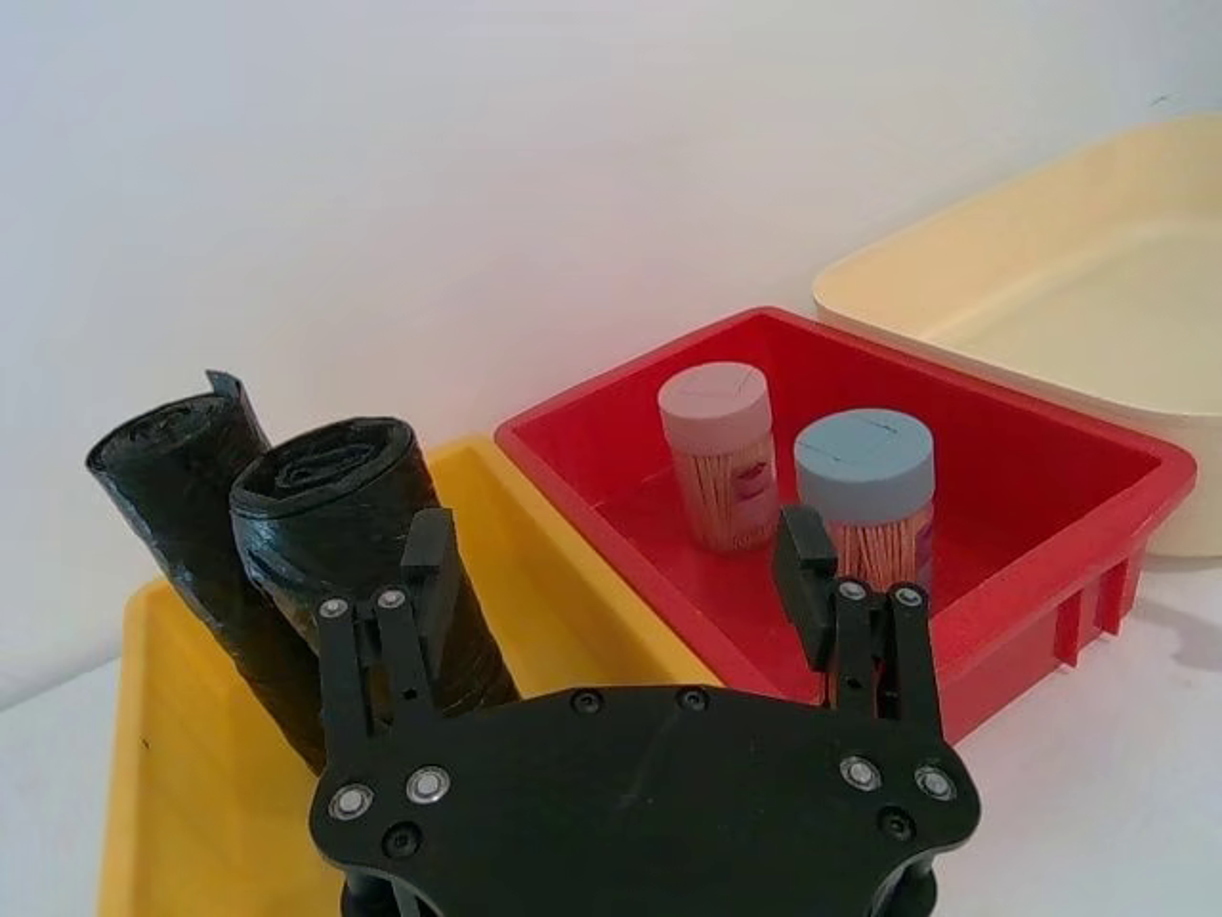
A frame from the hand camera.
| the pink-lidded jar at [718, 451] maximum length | 8.7 cm |
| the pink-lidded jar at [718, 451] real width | 4.5 cm |
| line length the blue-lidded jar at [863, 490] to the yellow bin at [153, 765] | 25.4 cm |
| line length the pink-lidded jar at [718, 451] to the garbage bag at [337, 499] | 18.8 cm |
